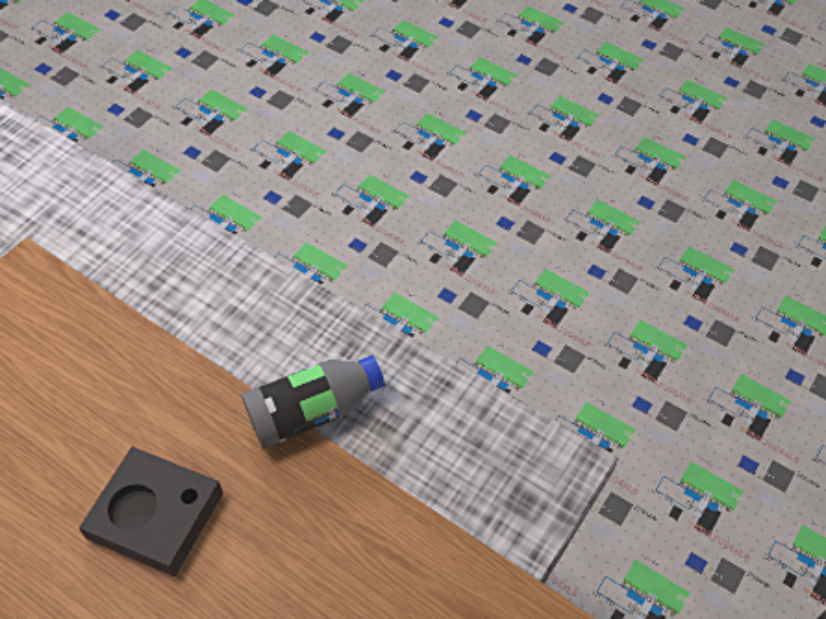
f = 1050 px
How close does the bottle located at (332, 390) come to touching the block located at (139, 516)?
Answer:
approx. 1.7 inches
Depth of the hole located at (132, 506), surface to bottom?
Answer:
approx. 0.5 inches
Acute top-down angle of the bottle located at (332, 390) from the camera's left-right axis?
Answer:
approx. 24°
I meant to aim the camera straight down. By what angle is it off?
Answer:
approx. 33°
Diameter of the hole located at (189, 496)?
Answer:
approx. 0.5 inches
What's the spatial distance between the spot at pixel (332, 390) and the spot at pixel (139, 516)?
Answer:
approx. 7.2 inches
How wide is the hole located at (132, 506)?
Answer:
approx. 1.5 inches
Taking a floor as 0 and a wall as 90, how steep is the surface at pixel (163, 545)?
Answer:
approx. 0°
